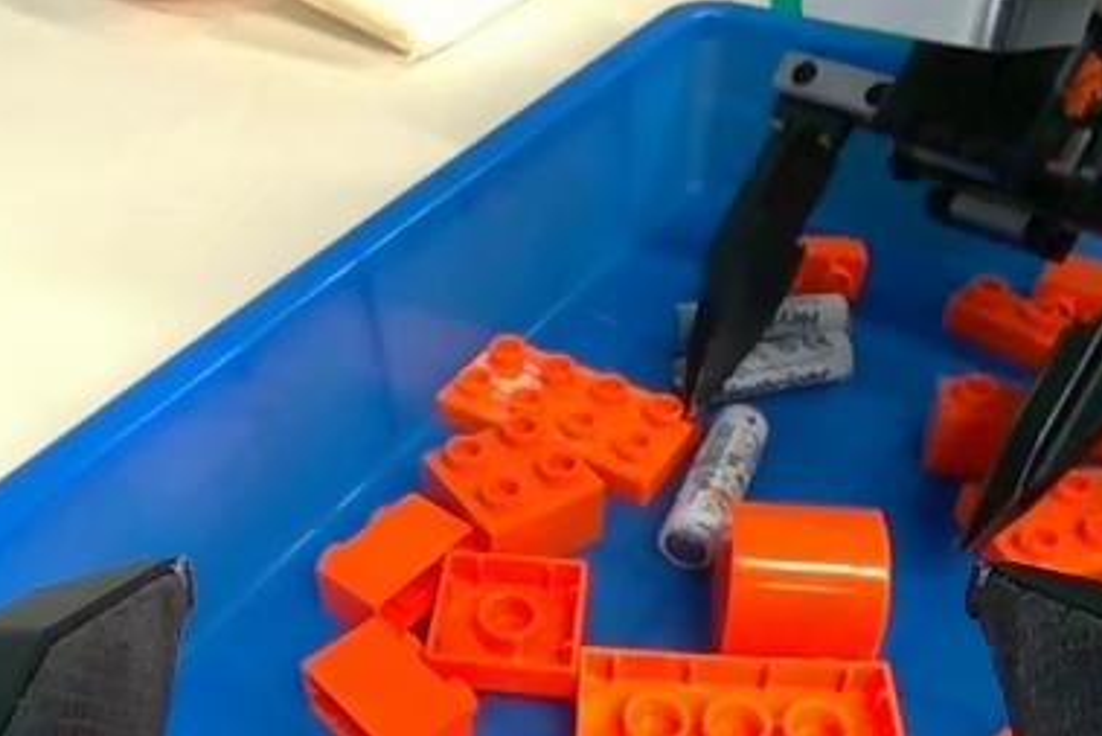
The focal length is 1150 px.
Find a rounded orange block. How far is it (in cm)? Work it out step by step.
Location: (803, 571)
Edges: (719, 578), (887, 584)
Apparent size = √((887 − 719)² + (584 − 578)²) = 168 px
Physical size ≈ 3.1 cm
Depth = focal length × physical size / apparent size = 1150 × 3.1 / 168 = 21.2 cm
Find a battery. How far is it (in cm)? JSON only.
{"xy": [693, 533], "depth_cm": 25.1}
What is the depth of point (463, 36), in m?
0.48
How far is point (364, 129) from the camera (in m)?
0.43
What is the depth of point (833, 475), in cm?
27.8
